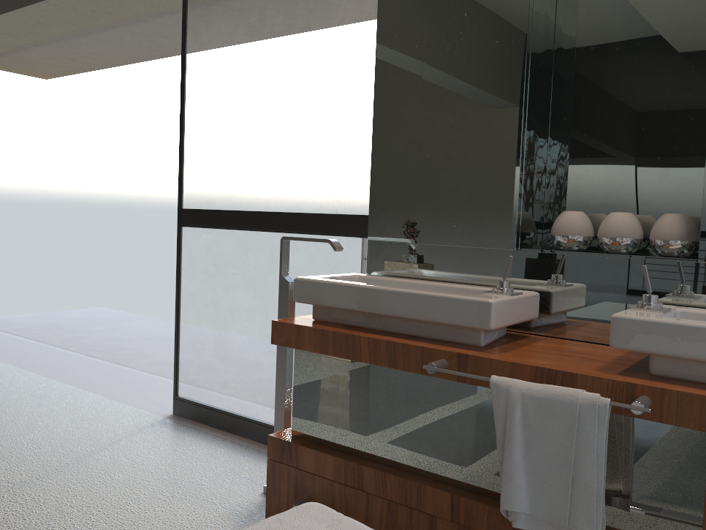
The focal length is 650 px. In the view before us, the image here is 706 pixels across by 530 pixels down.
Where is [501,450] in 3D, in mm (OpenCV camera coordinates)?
(373, 466, 1623)

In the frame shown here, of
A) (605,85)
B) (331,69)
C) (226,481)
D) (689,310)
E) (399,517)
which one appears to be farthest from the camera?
(331,69)

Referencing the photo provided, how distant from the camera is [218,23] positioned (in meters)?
9.16

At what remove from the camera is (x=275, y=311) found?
17.8 ft

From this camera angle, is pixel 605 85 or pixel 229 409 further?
pixel 229 409

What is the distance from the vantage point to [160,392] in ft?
12.6

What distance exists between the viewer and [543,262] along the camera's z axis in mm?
2113

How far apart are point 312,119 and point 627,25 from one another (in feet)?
11.4

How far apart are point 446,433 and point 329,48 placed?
4.23 m

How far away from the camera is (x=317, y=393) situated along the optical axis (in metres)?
2.17

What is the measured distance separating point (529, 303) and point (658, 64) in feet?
2.93

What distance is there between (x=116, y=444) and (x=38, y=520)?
751 mm

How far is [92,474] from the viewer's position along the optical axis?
261 centimetres

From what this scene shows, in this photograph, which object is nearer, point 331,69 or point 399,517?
point 399,517

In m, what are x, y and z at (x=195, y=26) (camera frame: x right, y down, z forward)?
(-2.32, -3.51, 9.55)

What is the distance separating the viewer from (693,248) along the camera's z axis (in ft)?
6.25

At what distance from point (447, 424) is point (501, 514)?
0.28m

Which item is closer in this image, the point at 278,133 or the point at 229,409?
the point at 278,133

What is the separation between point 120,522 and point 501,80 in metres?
1.97

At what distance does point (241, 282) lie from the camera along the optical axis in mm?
5657

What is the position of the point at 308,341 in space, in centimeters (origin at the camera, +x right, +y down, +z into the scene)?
(-14, 25, 212)

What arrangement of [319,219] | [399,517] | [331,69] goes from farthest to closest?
[331,69], [319,219], [399,517]

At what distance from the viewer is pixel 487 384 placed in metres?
1.74
